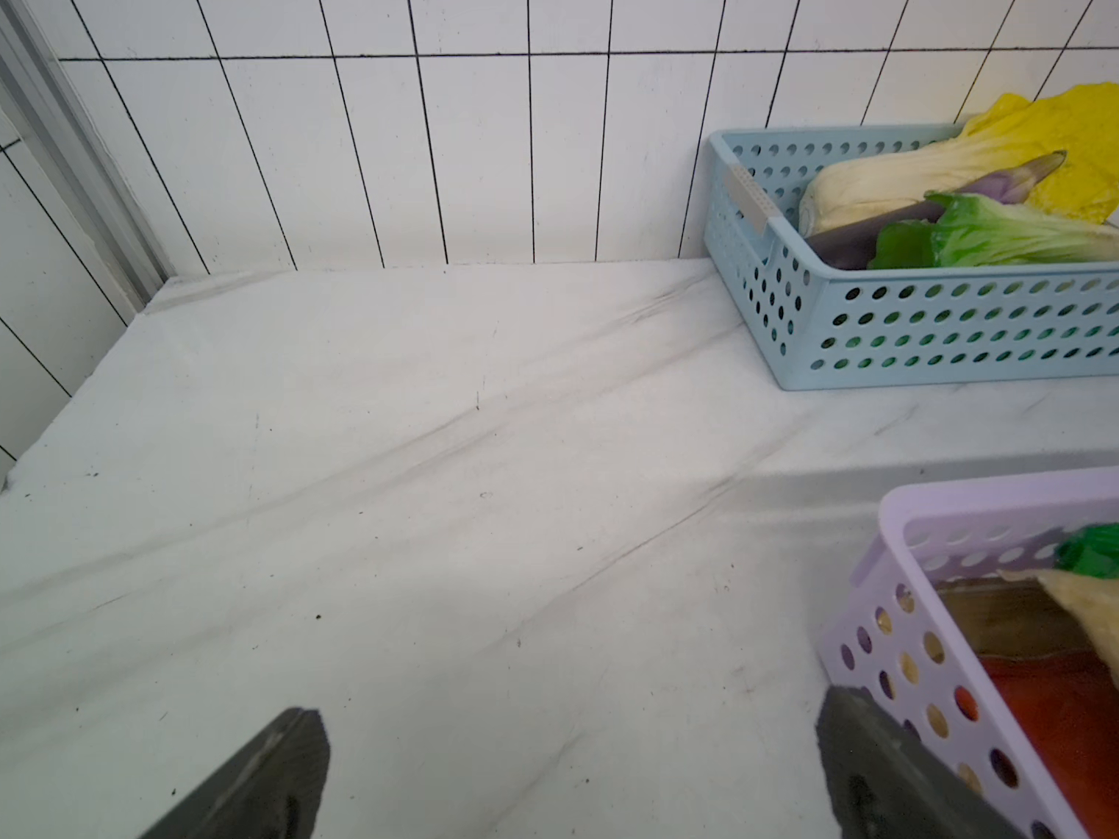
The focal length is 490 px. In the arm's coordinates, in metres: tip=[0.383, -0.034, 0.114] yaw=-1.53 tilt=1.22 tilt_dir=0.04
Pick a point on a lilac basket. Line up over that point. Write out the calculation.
Lilac basket: at (957, 528)
Where the gripper would land: (538, 819)
Gap right in the picture ~ 0.133 m
Gap up in the picture ~ 0.062 m
Picture right, in the arm's axes = (cos(yaw), sin(yaw)) = (cos(-1.53), sin(-1.53)) = (0.041, -0.999)
Picture up, in the arm's axes = (-sin(yaw), cos(yaw)) = (0.999, 0.041)
Move = gap right * picture right + gap up * picture up = 0.133 * (0.041, -0.999) + 0.062 * (0.999, 0.041) = (0.067, -0.130) m
Target = tip + move = (0.383, -0.034) + (0.067, -0.130) = (0.450, -0.164) m
Length of the move = sqrt(0.067**2 + (-0.130)**2) = 0.146 m
Lined up before moving (within 0.02 m)? 0.146 >= 0.02, so no
